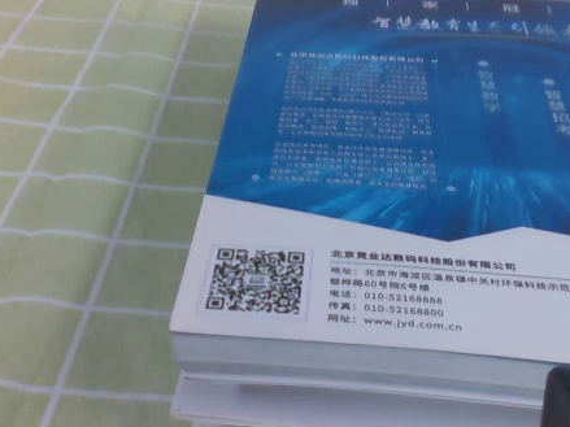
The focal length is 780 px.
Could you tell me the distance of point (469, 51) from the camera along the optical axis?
347 millimetres

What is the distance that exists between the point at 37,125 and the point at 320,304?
0.753ft

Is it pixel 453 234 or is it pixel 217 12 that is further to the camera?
pixel 217 12

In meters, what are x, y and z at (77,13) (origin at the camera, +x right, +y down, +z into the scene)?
(-0.128, -0.123, 0.501)

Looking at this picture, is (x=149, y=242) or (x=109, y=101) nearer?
(x=149, y=242)

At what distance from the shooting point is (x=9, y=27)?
482 mm

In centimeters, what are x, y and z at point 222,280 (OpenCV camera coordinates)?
(-1.8, 2.0, 23.2)

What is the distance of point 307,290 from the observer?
0.229 metres

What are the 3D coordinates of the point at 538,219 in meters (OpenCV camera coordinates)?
(0.082, 0.002, 0.255)

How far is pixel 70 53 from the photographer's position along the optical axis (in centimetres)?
46.0

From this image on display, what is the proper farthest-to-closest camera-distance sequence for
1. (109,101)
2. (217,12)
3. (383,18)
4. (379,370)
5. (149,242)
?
(217,12) → (109,101) → (383,18) → (149,242) → (379,370)

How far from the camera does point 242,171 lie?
275 millimetres

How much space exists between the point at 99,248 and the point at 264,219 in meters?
0.102

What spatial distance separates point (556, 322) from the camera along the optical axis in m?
0.220

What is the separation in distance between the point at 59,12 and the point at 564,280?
0.377 metres

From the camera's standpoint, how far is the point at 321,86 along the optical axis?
0.323m

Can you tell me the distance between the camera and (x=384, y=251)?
242mm

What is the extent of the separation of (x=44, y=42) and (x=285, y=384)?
0.319 meters

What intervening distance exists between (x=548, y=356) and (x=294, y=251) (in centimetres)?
8.0

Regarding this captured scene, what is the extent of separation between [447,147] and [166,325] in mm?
123

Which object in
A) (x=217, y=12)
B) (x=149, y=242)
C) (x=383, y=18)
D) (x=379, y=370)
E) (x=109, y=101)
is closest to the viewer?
(x=379, y=370)

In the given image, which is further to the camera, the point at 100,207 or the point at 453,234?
the point at 100,207

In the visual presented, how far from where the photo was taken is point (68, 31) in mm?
481
